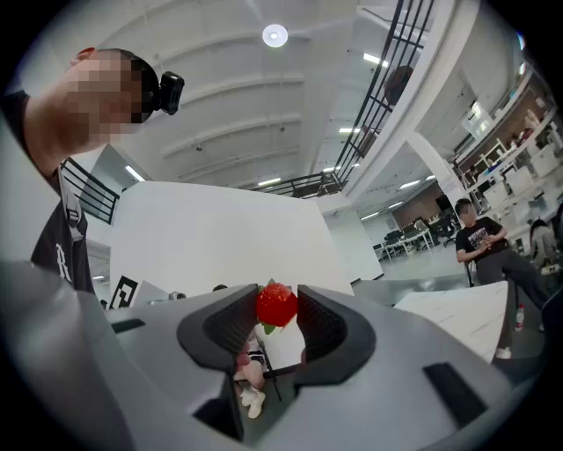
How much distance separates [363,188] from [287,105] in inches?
145.59

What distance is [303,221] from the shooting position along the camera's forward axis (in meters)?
1.76

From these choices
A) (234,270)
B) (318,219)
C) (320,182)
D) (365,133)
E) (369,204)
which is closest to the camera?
(234,270)

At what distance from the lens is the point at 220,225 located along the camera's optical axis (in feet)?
5.15

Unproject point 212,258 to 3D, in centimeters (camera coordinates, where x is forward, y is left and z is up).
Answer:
(139.7, 78.3, -40.9)

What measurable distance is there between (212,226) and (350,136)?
3.77m

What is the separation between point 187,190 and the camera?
174.5cm

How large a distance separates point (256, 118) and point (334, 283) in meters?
5.13

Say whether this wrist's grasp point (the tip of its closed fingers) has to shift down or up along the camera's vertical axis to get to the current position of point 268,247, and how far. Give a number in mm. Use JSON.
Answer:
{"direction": "down", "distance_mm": 243}

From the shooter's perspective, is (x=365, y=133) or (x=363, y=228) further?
(x=363, y=228)

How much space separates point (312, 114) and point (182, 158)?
16.668 ft

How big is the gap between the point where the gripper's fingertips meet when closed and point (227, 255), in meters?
1.50

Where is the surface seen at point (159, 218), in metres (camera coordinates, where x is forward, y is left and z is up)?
(1.484, 1.702, 0.068)

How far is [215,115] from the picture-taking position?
10.852ft

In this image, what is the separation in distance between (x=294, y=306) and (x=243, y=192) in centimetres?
189.0

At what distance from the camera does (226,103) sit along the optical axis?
307.4 cm

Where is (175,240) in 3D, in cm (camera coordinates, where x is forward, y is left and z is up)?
(140.0, 131.7, -22.6)

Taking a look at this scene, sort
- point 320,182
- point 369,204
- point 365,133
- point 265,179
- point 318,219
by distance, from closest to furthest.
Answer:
point 318,219
point 365,133
point 320,182
point 369,204
point 265,179

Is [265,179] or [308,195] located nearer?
[308,195]

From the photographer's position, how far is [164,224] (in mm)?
1461

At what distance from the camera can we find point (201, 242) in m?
1.45

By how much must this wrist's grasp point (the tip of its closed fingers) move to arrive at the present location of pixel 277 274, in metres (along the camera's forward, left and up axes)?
(1.332, 0.030, -0.528)

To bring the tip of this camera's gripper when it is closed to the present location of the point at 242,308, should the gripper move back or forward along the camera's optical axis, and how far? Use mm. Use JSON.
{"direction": "back", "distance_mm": 20}

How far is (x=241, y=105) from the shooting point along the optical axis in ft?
10.73

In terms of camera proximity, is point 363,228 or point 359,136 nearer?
point 359,136

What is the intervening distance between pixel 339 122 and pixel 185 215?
6.10 m

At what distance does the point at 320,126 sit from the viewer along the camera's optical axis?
389.3 centimetres
